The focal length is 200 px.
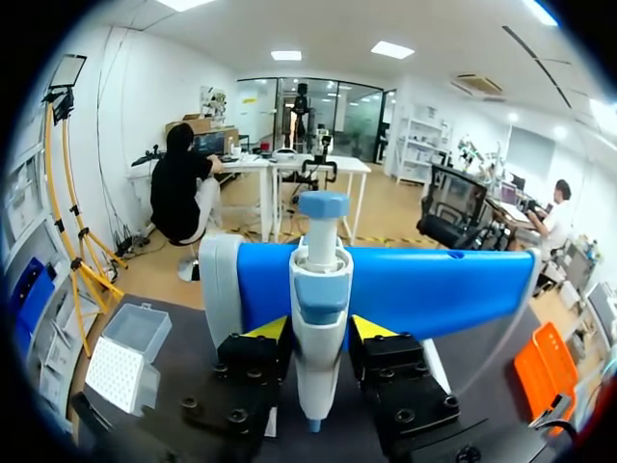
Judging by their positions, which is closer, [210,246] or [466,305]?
[210,246]

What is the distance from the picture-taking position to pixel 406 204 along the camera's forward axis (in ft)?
9.967

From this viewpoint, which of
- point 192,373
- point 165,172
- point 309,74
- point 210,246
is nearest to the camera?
point 210,246

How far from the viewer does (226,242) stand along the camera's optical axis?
3.69 inches

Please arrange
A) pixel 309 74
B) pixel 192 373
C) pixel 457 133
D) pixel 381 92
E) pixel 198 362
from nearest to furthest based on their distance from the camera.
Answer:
pixel 192 373
pixel 198 362
pixel 457 133
pixel 309 74
pixel 381 92

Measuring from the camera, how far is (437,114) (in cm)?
332.2

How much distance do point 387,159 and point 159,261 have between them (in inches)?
187.46

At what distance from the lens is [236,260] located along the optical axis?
0.303 ft

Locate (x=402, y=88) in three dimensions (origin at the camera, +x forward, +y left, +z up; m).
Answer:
(3.229, -1.800, 3.310)

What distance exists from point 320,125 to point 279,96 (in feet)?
13.740

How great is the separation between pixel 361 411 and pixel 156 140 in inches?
126.68

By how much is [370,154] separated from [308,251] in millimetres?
5902

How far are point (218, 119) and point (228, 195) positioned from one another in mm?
2321

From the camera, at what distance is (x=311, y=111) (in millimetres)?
2433

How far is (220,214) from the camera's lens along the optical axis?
4.894ft

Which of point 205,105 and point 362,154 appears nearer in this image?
point 205,105

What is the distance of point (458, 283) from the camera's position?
112mm

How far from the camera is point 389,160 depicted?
14.200 ft

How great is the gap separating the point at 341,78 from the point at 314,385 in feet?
19.024

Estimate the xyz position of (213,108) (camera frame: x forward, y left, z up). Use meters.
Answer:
(3.175, 2.190, 2.766)

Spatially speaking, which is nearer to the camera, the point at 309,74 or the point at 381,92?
the point at 309,74

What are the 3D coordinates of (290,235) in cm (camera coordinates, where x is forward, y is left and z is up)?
(200.4, 27.8, 5.6)

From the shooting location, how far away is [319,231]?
75mm
